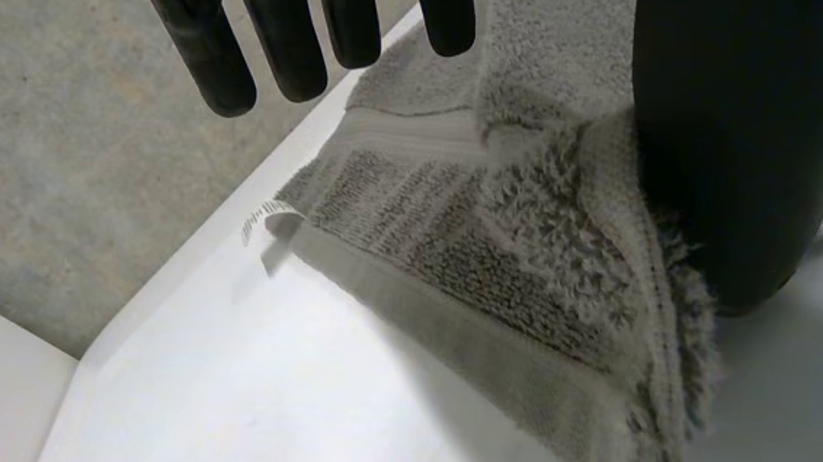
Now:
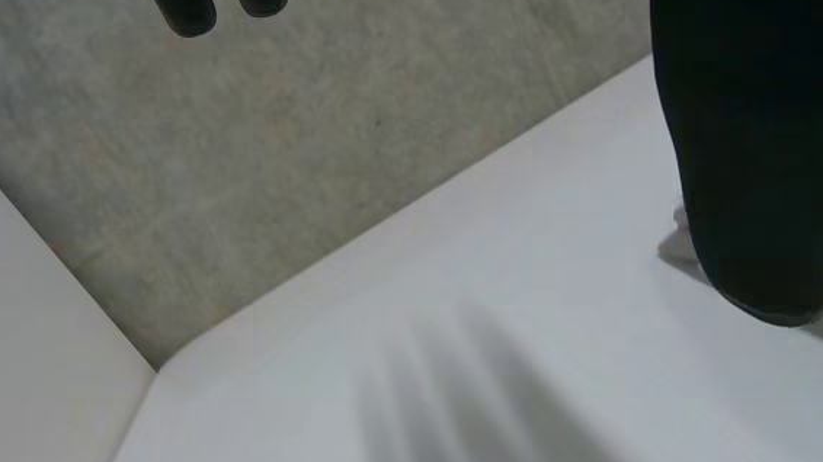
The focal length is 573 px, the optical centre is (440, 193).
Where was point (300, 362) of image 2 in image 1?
[201, 294]
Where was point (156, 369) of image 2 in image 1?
[78, 358]
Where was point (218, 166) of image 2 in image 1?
[80, 137]
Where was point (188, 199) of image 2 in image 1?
[58, 179]
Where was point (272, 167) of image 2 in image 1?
[139, 125]
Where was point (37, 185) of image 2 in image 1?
out of view
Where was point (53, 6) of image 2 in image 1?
out of view
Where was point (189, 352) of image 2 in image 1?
[108, 331]
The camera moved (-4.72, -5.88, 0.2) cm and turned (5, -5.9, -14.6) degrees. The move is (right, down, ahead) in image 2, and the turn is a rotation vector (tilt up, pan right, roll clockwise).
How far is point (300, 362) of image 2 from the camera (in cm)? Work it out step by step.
Same point in image 1: (201, 294)
Lens distortion: small
With the camera's turn undone = (201, 294) rotated by (-5, 5.9, 14.6) degrees = (241, 286)
Shift in y = 286 - 362 = -76 px
Pixels from centre = 286 - 193 = 93 px
Depth = (focal length * move down - pixels from centre * move ahead) / shift = (573 * (-5.88) - 93 * 0.2) / (-76) = (-3369.24 - 18.6) / (-76) = -3387.84 / (-76) = 44.6 cm
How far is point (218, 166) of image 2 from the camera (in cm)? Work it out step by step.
Same point in image 1: (80, 137)
Lens distortion: small
With the camera's turn undone = (80, 137) rotated by (-5, 5.9, 14.6) degrees = (178, 112)
Shift in y = 112 - 166 = -54 px
Pixels from centre = 112 - 193 = -81 px
Depth = (focal length * move down - pixels from centre * move ahead) / shift = (573 * (-5.88) - (-81) * 0.2) / (-54) = (-3369.24 - (-16.2)) / (-54) = -3353.04 / (-54) = 62.1 cm
